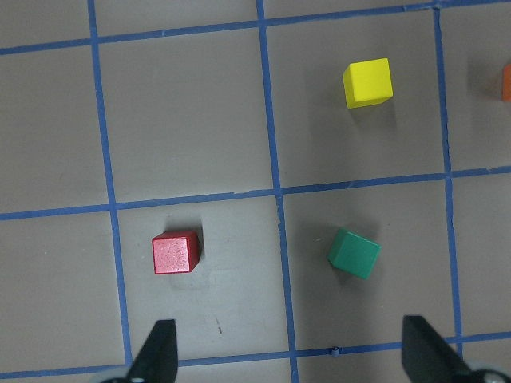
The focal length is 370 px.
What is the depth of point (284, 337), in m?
0.535
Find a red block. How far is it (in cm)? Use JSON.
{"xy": [176, 249], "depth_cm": 48.2}
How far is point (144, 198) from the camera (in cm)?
53.2
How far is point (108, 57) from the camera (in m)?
0.523
